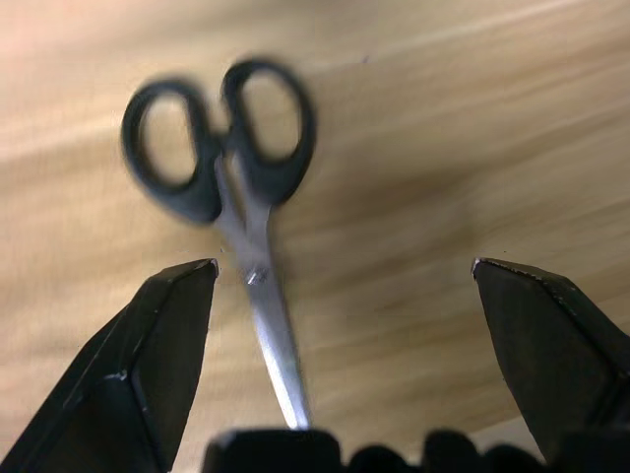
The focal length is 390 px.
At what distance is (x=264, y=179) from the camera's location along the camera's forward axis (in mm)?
128

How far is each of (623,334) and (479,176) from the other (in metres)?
0.076

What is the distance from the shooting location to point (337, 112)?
132mm

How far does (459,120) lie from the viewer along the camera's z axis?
5.25 inches

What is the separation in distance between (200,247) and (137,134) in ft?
0.146

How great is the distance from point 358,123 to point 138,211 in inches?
3.12

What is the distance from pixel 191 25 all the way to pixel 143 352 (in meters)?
0.117

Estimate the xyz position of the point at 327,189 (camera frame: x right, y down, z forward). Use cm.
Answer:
(0.4, -1.6, 12.9)

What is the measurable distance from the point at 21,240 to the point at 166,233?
0.163ft

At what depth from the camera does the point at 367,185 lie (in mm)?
130

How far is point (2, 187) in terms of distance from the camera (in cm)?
12.9

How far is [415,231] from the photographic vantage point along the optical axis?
0.129 m

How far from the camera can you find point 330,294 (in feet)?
0.415

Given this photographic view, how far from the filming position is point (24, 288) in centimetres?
12.7

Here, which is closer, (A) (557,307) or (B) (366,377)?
(A) (557,307)

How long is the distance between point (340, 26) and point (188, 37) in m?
0.053

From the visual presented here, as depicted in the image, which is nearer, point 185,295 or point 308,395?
point 185,295

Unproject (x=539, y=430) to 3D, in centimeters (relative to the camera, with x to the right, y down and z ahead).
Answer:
(4.5, 3.8, 7.7)

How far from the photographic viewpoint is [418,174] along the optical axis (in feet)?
0.430

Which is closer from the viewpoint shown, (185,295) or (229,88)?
(185,295)

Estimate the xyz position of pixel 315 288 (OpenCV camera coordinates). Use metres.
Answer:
(0.000, 0.016, 0.127)
